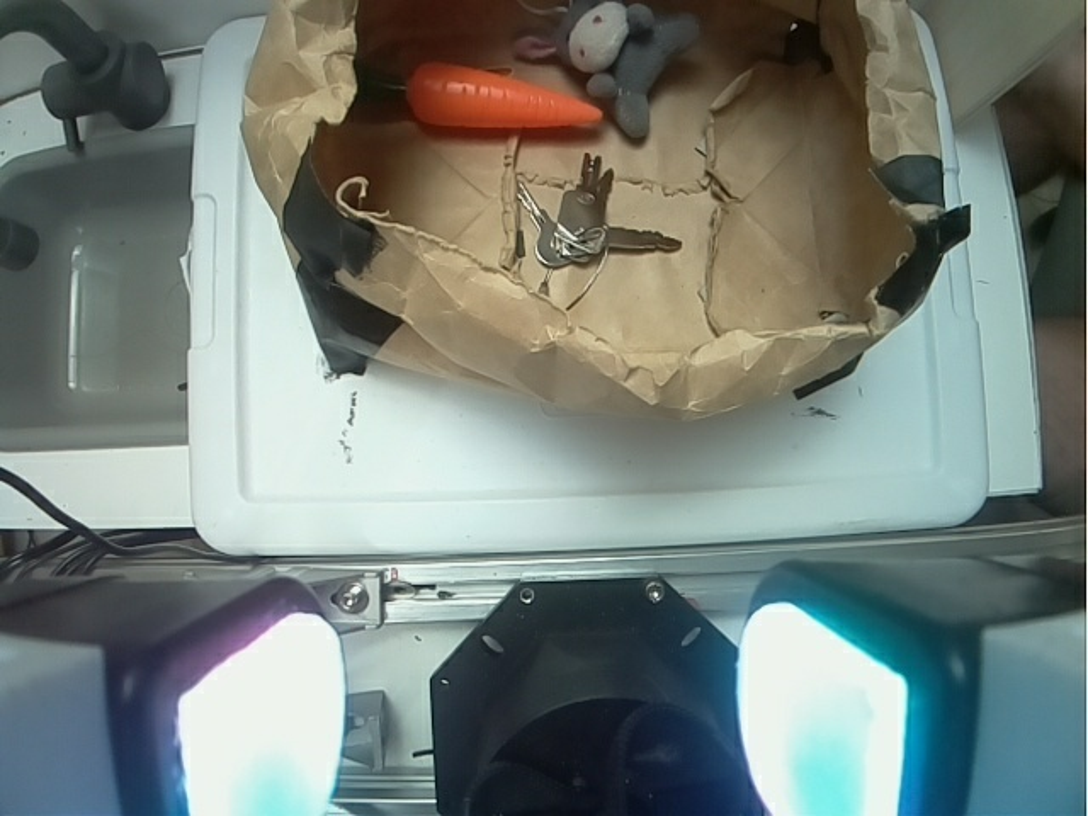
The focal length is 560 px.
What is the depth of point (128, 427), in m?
0.314
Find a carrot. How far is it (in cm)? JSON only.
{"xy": [447, 94], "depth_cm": 26.9}
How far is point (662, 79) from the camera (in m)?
0.291
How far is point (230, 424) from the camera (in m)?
0.285
